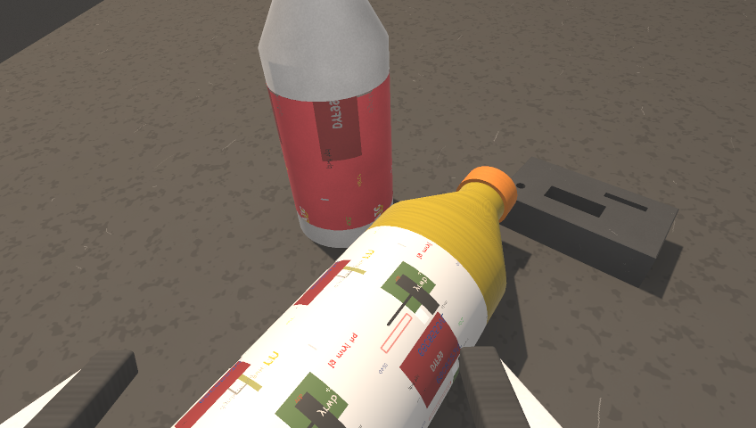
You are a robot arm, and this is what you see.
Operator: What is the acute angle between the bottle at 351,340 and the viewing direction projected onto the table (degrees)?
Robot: 37
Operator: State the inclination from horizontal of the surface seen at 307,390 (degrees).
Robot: 8
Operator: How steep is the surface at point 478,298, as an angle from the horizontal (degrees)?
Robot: 60
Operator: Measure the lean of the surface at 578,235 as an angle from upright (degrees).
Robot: 0
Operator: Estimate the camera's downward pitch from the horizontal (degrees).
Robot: 42
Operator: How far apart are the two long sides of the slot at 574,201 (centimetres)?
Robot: 1.1
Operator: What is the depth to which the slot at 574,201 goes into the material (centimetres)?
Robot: 0.9
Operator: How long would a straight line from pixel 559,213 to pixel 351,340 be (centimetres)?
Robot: 15.2
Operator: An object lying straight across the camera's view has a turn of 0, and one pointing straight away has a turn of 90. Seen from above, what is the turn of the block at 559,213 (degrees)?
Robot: 40
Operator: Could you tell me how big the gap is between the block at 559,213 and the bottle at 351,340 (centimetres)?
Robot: 1.1
